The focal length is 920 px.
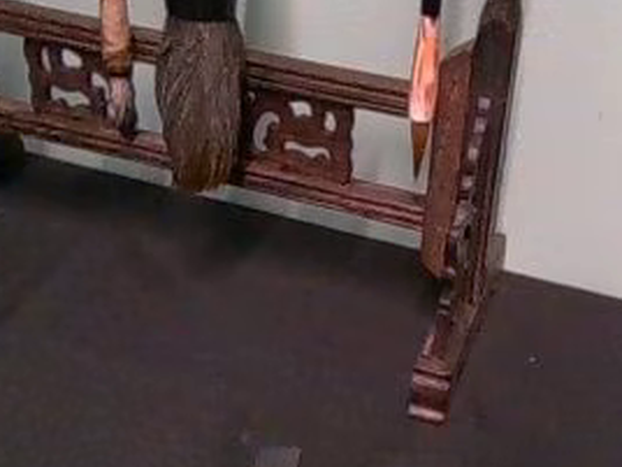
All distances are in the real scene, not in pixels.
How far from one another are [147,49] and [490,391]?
183mm

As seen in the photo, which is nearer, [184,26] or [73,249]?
[184,26]

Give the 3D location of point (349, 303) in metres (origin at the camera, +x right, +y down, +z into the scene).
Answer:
(0.017, 0.029, 0.387)

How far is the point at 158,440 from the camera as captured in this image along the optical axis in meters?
0.326

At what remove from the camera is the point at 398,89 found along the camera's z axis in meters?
0.320

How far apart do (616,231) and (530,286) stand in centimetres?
4.6

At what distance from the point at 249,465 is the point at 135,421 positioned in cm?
4.6

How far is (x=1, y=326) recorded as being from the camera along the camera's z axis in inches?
14.92

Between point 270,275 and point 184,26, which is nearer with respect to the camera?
point 184,26

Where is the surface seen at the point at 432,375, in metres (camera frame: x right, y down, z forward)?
(0.044, 0.050, 0.325)

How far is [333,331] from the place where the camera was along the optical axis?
37.3 centimetres

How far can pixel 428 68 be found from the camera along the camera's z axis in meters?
0.300

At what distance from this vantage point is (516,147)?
372mm

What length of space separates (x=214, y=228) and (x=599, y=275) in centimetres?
17.7

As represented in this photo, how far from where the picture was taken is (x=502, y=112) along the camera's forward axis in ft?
1.014

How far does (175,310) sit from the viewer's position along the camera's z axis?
38.5 cm

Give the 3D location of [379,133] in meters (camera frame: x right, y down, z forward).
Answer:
(0.027, -0.040, 0.361)

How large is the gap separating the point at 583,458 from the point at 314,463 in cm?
9.3

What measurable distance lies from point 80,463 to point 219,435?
45mm

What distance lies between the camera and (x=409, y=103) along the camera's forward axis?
31.4 cm
